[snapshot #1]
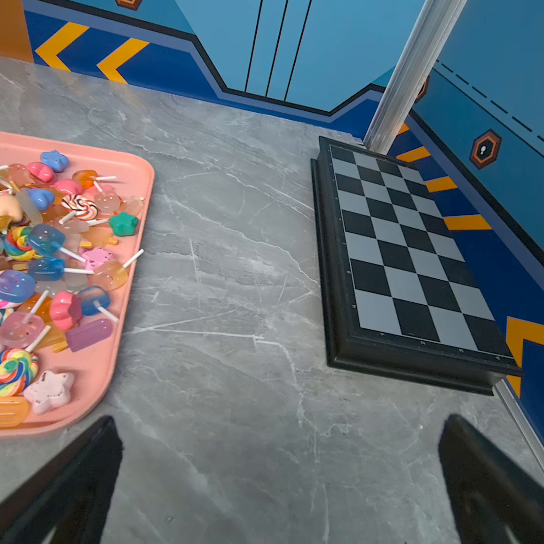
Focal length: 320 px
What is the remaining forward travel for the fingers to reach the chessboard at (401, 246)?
24.4 cm
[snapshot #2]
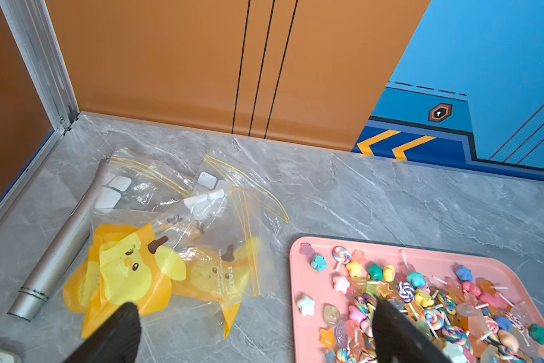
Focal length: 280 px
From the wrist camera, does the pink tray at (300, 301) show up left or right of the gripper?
right
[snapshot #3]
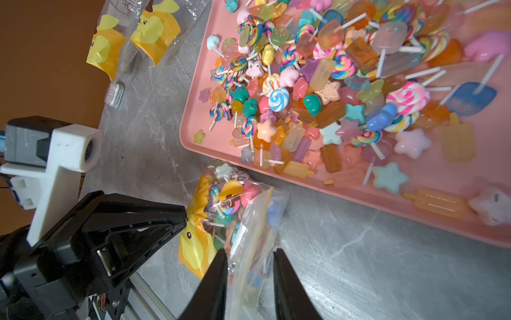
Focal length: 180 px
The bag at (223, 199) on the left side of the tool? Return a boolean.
true
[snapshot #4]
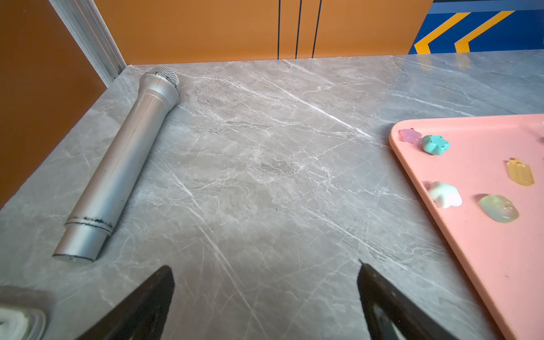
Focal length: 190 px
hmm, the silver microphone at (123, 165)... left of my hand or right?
left
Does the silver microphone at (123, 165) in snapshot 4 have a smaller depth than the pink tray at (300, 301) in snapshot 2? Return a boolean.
true
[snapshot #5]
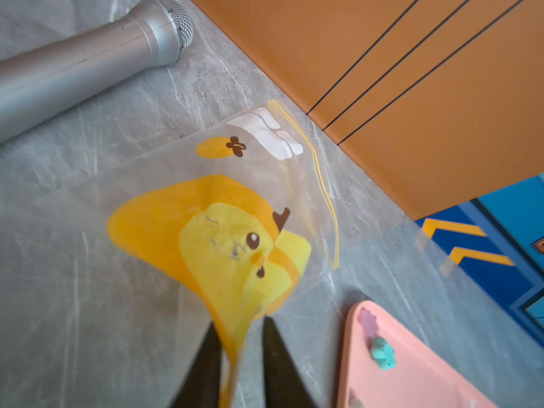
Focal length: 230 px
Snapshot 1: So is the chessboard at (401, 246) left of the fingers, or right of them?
right
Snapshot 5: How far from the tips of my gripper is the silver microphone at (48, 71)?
17.3 cm
